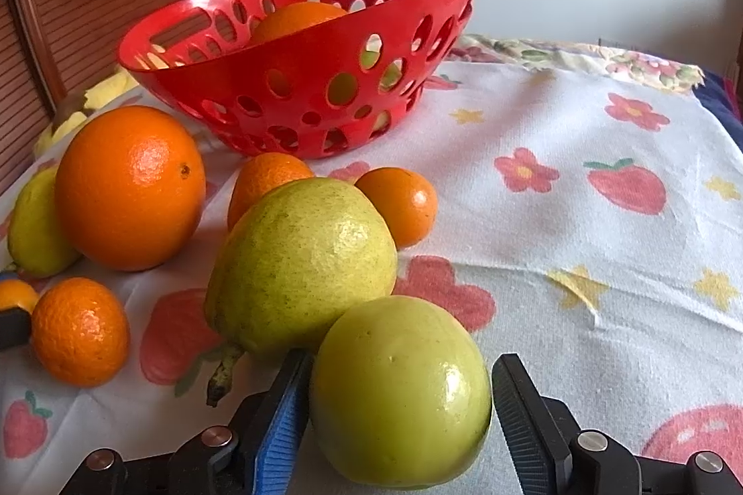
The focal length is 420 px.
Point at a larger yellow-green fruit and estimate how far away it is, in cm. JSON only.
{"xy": [304, 264], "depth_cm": 11.4}
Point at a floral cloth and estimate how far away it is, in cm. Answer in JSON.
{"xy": [615, 277], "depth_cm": 15.8}
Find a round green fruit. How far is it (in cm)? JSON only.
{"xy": [401, 391], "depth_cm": 8.8}
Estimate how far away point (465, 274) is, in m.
0.17
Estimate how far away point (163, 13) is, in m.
0.23
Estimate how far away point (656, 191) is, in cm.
19.8
